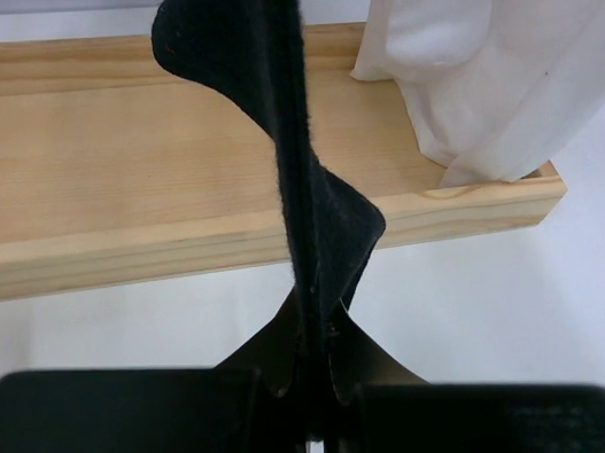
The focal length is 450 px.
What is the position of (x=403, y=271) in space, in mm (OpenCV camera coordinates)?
(81, 36, 359)

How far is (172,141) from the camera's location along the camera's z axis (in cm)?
41.9

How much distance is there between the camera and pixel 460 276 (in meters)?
0.36

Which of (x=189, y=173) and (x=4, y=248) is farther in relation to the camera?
(x=189, y=173)

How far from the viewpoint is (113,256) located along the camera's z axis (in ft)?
1.01

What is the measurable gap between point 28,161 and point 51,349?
18.0cm

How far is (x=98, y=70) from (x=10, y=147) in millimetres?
108

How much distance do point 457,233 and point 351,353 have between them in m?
0.31

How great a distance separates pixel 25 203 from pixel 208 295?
0.578ft

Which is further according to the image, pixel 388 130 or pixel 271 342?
pixel 388 130

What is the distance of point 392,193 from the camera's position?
1.310ft

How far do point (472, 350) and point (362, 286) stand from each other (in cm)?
9.4

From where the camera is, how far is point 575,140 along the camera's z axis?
1.495ft

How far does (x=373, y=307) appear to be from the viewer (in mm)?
340

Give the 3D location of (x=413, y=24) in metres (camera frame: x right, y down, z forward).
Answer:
(0.088, -0.160, 0.354)

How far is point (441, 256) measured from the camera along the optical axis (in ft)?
1.21

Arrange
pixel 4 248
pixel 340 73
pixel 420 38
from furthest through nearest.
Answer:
pixel 340 73 → pixel 420 38 → pixel 4 248

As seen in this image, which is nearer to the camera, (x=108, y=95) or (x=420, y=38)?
(x=420, y=38)

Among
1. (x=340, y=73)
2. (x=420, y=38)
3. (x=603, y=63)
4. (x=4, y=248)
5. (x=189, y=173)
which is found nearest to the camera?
(x=603, y=63)

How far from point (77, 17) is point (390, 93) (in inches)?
14.60

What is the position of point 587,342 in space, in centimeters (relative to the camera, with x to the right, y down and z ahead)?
(21.7, 8.9, 33.3)

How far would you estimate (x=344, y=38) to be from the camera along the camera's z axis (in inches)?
17.83

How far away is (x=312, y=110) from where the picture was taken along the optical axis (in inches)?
17.78
